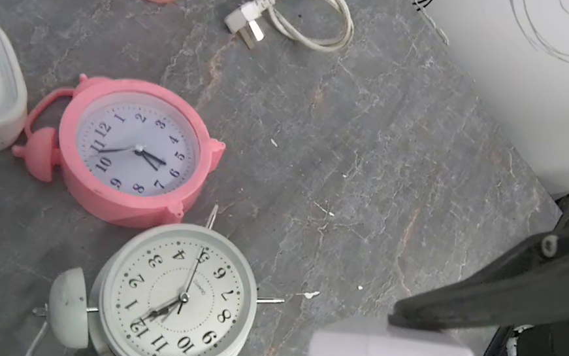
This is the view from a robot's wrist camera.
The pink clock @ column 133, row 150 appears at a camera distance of 0.384 meters.
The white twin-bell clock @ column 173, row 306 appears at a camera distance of 0.331 meters.
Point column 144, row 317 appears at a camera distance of 0.321 meters.
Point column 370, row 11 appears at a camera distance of 0.607 meters.
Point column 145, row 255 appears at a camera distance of 0.339 meters.
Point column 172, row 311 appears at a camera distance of 0.329 meters.
